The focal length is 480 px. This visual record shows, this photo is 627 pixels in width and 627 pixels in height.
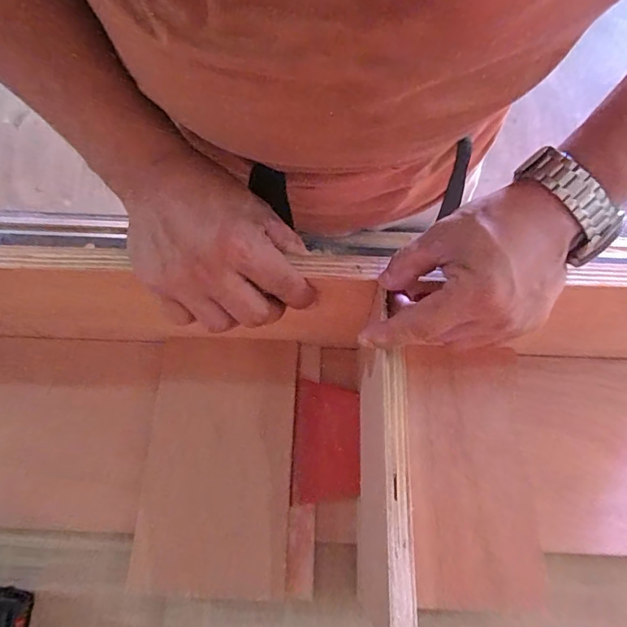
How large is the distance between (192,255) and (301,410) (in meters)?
0.199

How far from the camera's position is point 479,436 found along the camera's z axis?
16.85 inches

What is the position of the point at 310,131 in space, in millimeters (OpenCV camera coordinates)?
(-1, -95, 249)

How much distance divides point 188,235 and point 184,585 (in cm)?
28.0

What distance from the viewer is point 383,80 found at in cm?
21.6

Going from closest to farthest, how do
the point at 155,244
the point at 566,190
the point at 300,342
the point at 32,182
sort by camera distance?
the point at 566,190
the point at 155,244
the point at 300,342
the point at 32,182

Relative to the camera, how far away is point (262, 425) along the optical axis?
1.424ft

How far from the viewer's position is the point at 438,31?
0.644ft

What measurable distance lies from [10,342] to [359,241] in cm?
37.8

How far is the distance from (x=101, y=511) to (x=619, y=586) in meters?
0.457

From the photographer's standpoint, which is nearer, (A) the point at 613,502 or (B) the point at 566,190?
(B) the point at 566,190

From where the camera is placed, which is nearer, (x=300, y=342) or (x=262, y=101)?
(x=262, y=101)

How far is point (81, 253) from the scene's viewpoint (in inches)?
13.61

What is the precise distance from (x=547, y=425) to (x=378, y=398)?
159mm

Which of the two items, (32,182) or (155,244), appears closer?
(155,244)

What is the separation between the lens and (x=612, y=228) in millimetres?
290

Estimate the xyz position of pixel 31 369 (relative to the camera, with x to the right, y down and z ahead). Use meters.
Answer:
(-0.277, 0.055, 0.468)

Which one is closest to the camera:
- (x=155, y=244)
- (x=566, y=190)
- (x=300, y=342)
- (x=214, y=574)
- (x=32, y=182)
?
(x=566, y=190)

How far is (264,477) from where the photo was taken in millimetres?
417

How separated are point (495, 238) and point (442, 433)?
0.695 ft

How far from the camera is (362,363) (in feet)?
1.525

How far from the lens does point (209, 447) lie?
42.7 centimetres

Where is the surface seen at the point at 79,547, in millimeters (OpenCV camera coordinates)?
(-202, 202, 413)
